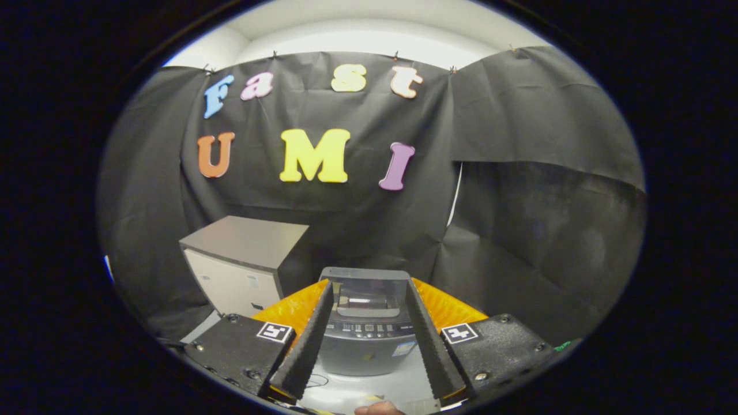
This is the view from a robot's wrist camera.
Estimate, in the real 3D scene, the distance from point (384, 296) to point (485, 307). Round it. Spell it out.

fifty-one centimetres

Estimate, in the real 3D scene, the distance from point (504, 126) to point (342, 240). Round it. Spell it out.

one hundred seven centimetres

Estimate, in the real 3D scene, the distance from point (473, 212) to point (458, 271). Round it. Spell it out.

thirty-six centimetres

